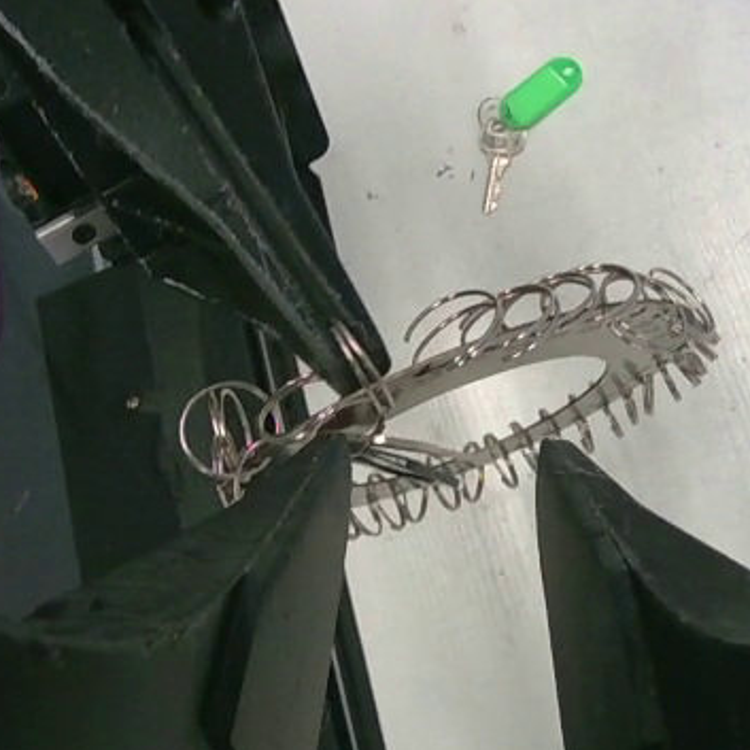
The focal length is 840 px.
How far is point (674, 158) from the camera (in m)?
0.41
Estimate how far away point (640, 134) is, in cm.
42.2
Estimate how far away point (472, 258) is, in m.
0.44
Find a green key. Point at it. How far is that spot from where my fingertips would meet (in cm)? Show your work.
Where the fingertips would meet: at (442, 457), depth: about 14.9 cm
Green key: at (555, 83), depth: about 43.5 cm
Forward = object depth - fingertip depth = 43.5 - 14.9 = 28.6 cm
Right of the fingertips: about 5.3 cm
Down from the fingertips: about -15.8 cm
Straight-line distance = sqrt(forward^2 + right^2 + down^2) = sqrt(28.6^2 + 5.3^2 + (-15.8)^2) = 33.1 cm
